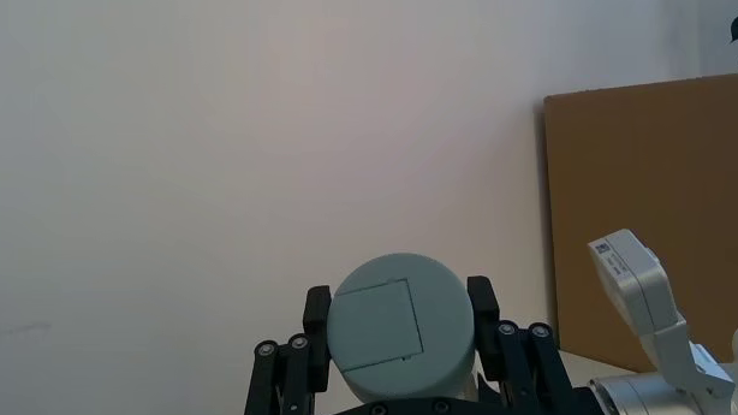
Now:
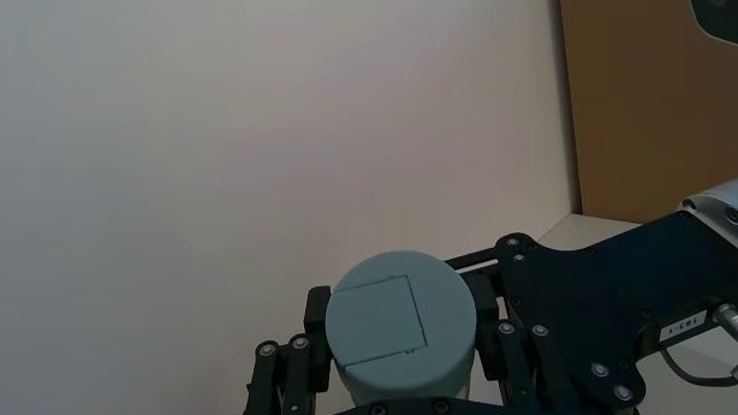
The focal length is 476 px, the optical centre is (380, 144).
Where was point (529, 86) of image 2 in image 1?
[516, 226]
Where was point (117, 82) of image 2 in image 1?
[180, 205]
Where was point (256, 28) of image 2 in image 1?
[295, 167]
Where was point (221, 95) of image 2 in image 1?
[259, 221]
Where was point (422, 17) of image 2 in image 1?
[429, 163]
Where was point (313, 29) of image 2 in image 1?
[339, 170]
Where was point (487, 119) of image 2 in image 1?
[477, 255]
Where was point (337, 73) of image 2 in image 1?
[354, 208]
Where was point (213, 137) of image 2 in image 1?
[246, 257]
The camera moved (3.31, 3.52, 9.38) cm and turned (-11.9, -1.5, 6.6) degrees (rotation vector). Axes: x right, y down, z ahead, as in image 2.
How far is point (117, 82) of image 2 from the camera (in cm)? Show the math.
Same point in image 1: (180, 205)
Lens distortion: small
Corrected for the turn = (180, 205) rotated by (11.9, 1.5, -6.6) degrees = (199, 127)
Shift in x = 199 − 117 = 82 px
Pixels from centre = 199 − 380 = -181 px
Depth = (focal length × move right − pixels from centre × move ahead) / shift = (476 × 3.31 − (-181) × 9.38) / 82 = (1575.56 − (-1697.78)) / 82 = 3273.34 / 82 = 39.9 cm
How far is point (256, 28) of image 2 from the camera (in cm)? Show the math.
Same point in image 1: (295, 167)
Lens distortion: small
Corrected for the turn = (295, 167) rotated by (11.9, 1.5, -6.6) degrees = (305, 77)
Shift in x = 305 − 256 = 49 px
Pixels from centre = 305 − 380 = -75 px
Depth = (focal length × move right − pixels from centre × move ahead) / shift = (476 × 3.31 − (-75) × 9.38) / 49 = (1575.56 − (-703.5)) / 49 = 2279.06 / 49 = 46.5 cm
